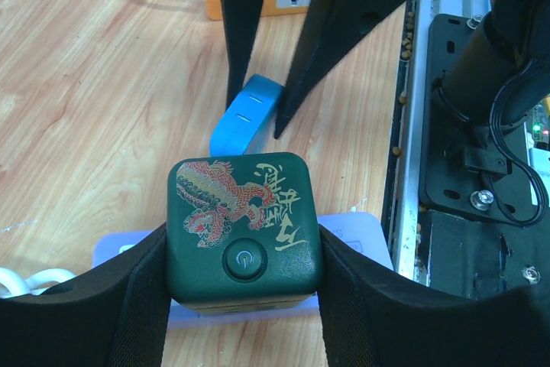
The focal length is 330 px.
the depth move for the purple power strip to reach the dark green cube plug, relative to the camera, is closer
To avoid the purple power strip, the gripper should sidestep left.
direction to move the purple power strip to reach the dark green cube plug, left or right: left
